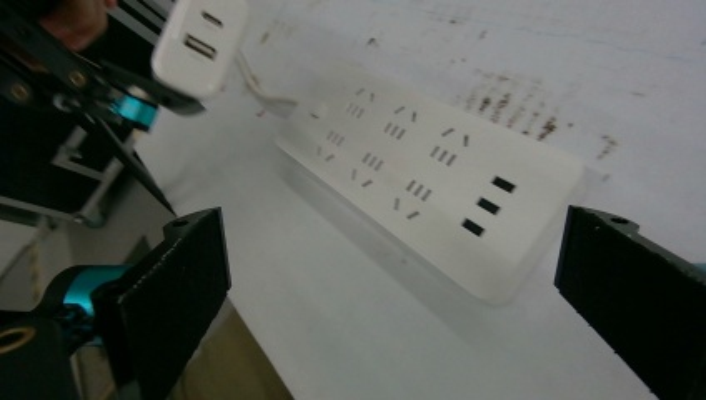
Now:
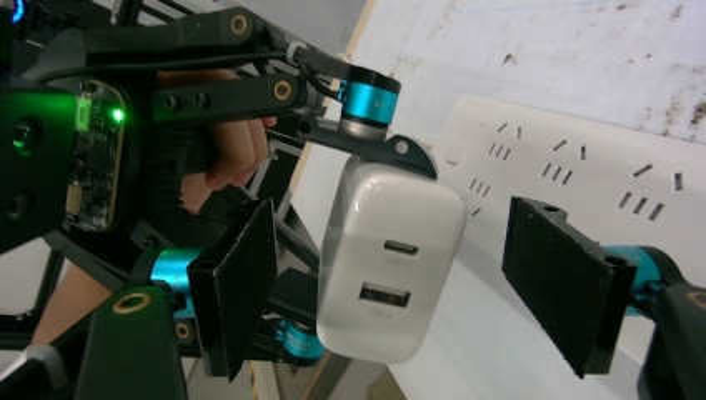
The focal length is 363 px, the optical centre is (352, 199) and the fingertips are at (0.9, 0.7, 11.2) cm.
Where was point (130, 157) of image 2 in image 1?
out of view
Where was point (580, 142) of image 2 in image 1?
[413, 109]
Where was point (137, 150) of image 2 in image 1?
out of view
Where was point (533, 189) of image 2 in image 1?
[376, 141]
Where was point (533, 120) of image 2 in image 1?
[383, 90]
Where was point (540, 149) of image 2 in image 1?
[385, 111]
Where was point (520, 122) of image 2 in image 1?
[373, 90]
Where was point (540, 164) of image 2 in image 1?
[383, 122]
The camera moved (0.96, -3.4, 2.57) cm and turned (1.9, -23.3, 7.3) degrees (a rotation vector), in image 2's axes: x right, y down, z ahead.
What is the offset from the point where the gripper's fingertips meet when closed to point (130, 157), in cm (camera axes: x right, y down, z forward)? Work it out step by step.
Match in image 1: out of view, so can't triangulate
Depth by eye ≈ 9.9 cm
Right of the camera = (x − centre x) × depth / focal length = (130 − 352) × 9.9 / 363 = -6.1 cm
Down from the camera = (y − centre y) × depth / focal length = (157 − 199) × 9.9 / 363 = -1.1 cm
From the fingertips = (right, down, depth) − fingertips = (-6.1, -1.1, 9.9) − (0.9, 0.7, 11.2) = (-7.0, -1.8, -1.3) cm
Would closing now pinch that exact spot? no
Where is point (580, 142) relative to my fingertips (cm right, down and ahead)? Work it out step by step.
Match in image 1: (413, 109)
Lens distortion: small
Corrected for the turn = (413, 109) rotated by (-1.9, 23.3, -7.3) degrees = (570, 90)
Parallax in y = 90 − 142 = -52 px
Pixels from centre = 90 − 199 = -109 px
Depth = (focal length × move down − pixels from centre × move ahead) / parallax = (363 × (-3.4) − (-109) × 2.57) / (-52) = (-1234.2 − (-280.13)) / (-52) = -954.07 / (-52) = 18.3 cm
Right of the camera = (x − centre x) × depth / focal length = (580 − 352) × 18.3 / 363 = 11.5 cm
Down from the camera = (y − centre y) × depth / focal length = (142 − 199) × 18.3 / 363 = -2.9 cm
From the fingertips = (right, down, depth) − fingertips = (11.5, -2.9, 18.3) − (0.9, 0.7, 11.2) = (10.6, -3.6, 7.1) cm
Would closing now pinch that exact spot? no
